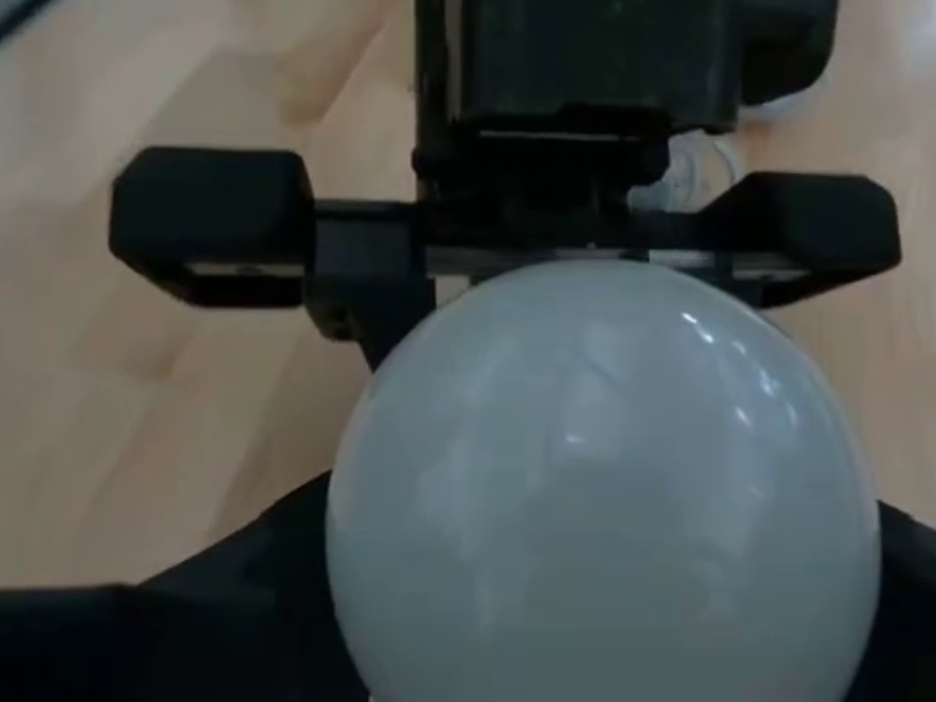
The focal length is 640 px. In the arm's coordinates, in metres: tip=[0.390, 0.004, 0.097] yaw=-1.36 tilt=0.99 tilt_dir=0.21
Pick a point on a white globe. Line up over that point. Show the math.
White globe: at (603, 517)
Where the gripper would land: (559, 463)
Offset right in the image ≈ -0.002 m
Offset up in the image ≈ -0.027 m
Image right, in the arm's axes = (cos(yaw), sin(yaw)) = (cos(-1.36), sin(-1.36)) = (0.209, -0.978)
Image up, in the arm's axes = (-sin(yaw), cos(yaw)) = (0.978, 0.209)
Move = offset right · image right + offset up · image up = -0.002 · (0.209, -0.978) + (-0.027) · (0.978, 0.209) = (-0.027, -0.004) m
New position = tip + move = (0.390, 0.004) + (-0.027, -0.004) = (0.363, 0.000) m
Distance to move = √((-0.027)² + (-0.004)²) = 0.027 m
Already lined up (within 0.02 m)? 0.027 ≥ 0.02, so no
